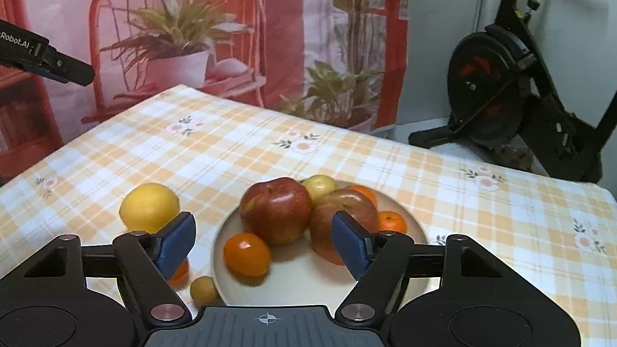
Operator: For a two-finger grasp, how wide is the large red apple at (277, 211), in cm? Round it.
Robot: About 6 cm across.
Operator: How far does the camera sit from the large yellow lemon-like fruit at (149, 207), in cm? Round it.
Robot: Roughly 30 cm.
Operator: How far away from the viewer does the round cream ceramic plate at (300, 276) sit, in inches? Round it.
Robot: That's 11 in.
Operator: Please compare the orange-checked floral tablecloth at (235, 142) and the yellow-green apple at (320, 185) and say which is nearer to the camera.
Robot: The yellow-green apple, it seems.
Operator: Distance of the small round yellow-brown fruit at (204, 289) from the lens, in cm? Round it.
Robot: Depth: 24 cm.
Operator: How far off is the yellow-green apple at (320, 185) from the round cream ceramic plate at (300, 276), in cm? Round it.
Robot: 9 cm or so.
